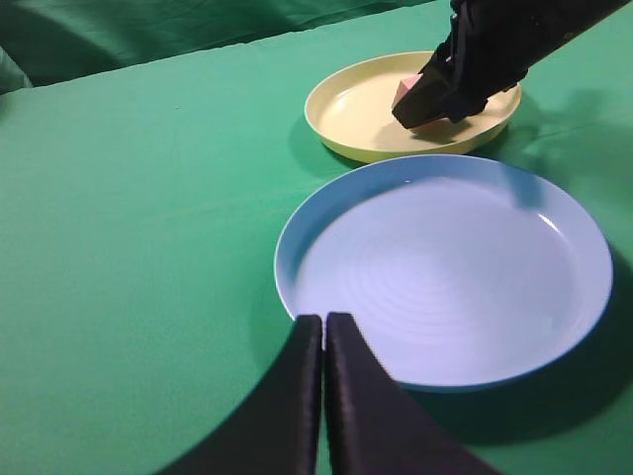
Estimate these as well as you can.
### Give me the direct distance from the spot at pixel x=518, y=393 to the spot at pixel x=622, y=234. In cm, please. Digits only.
14.4

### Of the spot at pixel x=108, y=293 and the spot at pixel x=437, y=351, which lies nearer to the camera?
spot at pixel x=437, y=351

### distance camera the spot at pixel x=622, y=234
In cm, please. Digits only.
31.8

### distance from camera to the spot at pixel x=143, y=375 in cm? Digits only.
28.7

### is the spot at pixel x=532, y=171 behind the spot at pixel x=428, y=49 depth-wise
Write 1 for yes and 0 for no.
0

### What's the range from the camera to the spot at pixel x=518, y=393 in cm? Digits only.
24.7

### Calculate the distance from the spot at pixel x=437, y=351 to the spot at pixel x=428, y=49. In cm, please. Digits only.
42.0

